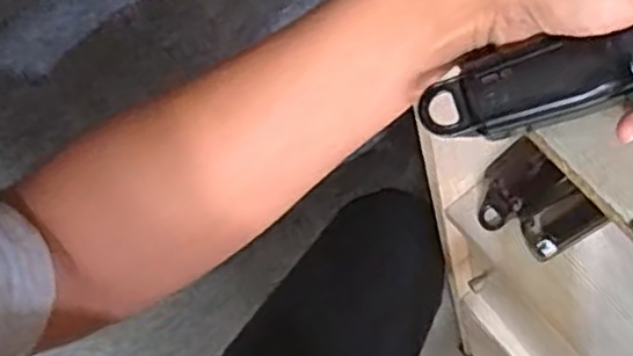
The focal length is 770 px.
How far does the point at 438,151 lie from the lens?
1.916ft

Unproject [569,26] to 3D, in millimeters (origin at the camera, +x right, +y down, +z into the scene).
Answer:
(101, -61, 302)

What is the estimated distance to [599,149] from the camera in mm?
341

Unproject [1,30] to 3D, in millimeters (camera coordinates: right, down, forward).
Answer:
(-183, -86, 538)

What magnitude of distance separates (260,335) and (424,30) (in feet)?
1.440

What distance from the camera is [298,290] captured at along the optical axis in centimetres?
73.9

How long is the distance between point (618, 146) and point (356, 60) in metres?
0.124

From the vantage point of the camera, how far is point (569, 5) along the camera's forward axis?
0.975ft

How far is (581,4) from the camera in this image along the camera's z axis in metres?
0.295

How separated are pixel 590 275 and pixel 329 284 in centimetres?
25.3

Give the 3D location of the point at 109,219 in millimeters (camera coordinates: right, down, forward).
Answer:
(-93, 21, 393)

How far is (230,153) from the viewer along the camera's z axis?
378 millimetres

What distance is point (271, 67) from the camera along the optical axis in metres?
0.363

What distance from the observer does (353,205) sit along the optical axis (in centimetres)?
83.7

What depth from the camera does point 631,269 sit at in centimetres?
58.4
